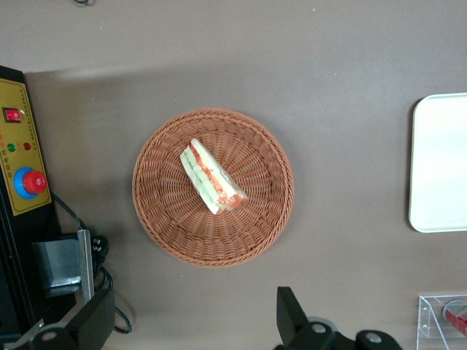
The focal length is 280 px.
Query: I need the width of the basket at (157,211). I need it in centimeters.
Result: 29.3
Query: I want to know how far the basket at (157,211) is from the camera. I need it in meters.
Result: 0.549
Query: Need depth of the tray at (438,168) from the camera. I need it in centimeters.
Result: 54.4
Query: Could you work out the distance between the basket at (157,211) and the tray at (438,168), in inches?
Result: 21.7
